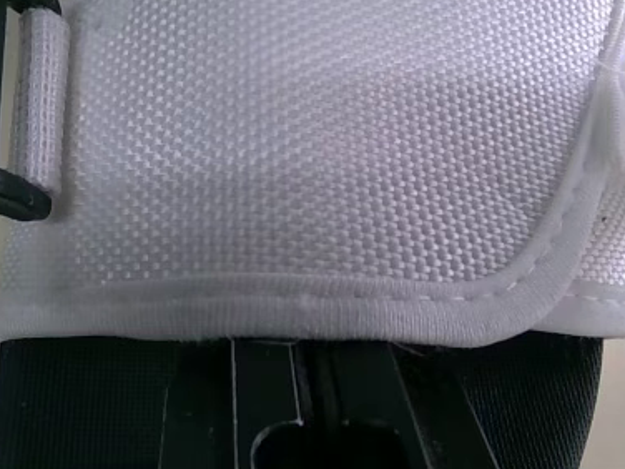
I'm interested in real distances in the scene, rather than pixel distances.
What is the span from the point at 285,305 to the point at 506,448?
0.040m

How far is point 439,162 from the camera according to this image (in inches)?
3.18

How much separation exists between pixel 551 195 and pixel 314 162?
0.098ft

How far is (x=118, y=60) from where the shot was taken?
0.271ft

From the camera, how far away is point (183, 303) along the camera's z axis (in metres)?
0.074

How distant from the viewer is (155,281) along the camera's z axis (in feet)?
0.247

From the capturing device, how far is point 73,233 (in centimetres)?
8.0

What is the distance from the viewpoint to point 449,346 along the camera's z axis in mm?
81

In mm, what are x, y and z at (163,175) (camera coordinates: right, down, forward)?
(-18, -7, 78)

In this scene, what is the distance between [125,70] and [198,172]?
18 mm

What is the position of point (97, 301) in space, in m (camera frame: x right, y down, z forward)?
(-0.026, 0.008, 0.077)

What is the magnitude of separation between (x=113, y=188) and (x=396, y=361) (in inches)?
1.57

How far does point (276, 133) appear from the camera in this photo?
79 mm

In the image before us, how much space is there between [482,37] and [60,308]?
65 millimetres

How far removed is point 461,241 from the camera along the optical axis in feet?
0.261

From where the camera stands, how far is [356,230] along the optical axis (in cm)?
7.6

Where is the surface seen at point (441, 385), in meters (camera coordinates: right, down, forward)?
(0.013, 0.015, 0.069)
